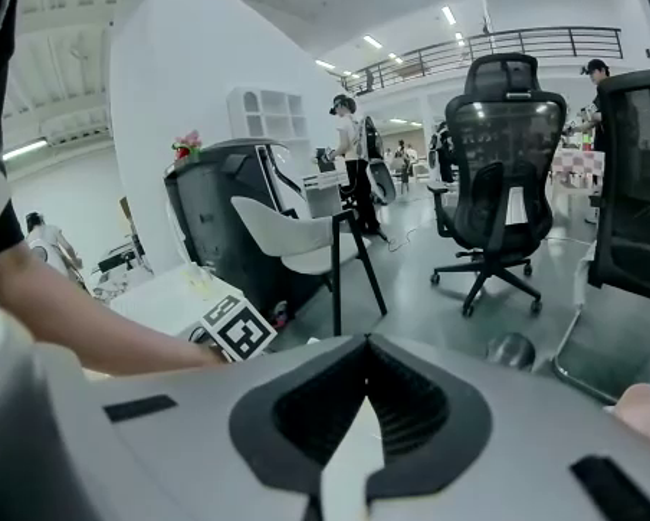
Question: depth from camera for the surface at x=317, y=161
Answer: Around 288.9 centimetres.

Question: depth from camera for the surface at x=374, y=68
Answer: Around 454.1 centimetres.

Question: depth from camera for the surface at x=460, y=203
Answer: Around 81.3 centimetres.

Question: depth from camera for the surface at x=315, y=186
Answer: Around 225.7 centimetres.

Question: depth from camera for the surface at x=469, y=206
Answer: Around 78.8 centimetres.

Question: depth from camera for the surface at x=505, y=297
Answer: Around 96.6 centimetres.

